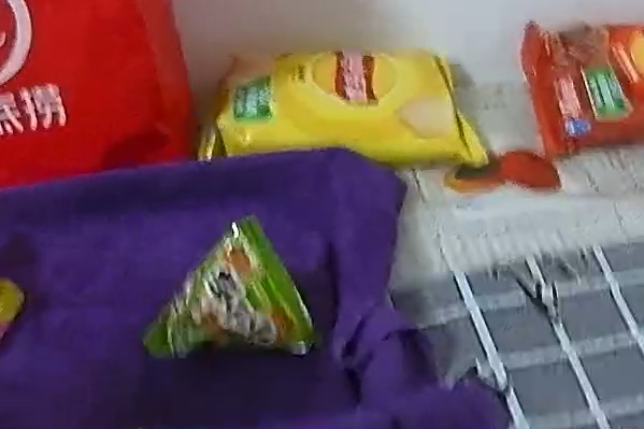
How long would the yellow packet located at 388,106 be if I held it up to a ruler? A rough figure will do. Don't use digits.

one hundred sixty-seven millimetres

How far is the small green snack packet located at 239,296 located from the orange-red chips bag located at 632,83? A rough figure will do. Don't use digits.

three hundred forty-one millimetres

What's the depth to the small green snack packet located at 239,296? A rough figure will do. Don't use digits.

three hundred thirteen millimetres

